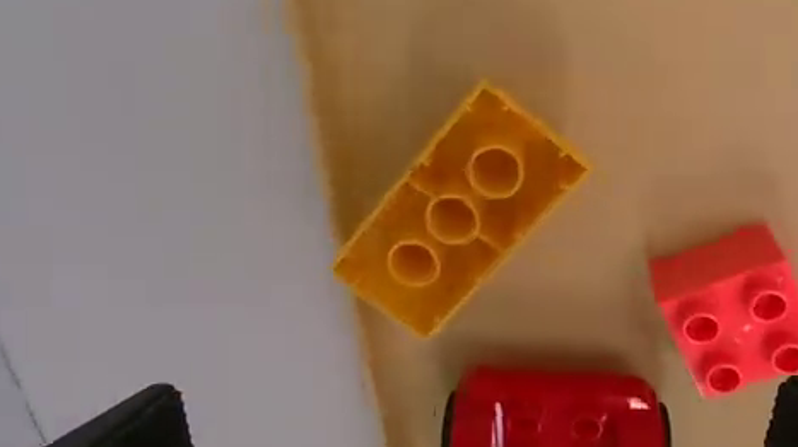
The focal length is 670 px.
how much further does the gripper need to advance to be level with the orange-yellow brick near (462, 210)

About 7.4 cm

